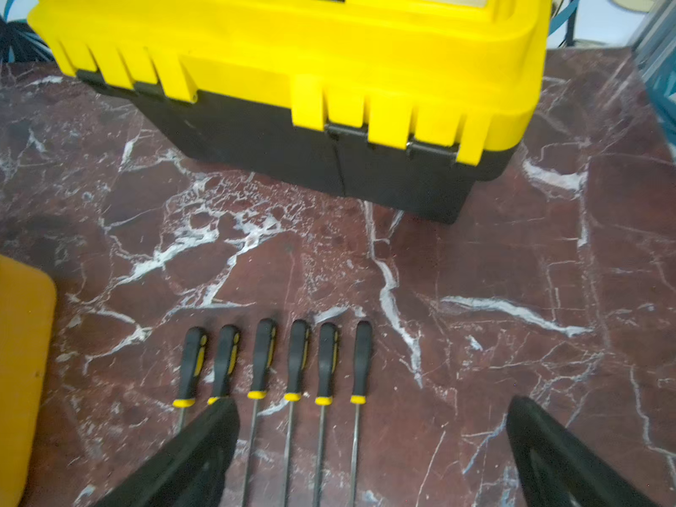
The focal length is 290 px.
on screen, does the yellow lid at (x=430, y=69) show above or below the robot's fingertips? above
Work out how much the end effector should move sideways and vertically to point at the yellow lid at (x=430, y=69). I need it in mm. right by 29mm and up by 100mm
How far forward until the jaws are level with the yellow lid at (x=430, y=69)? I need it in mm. 110mm
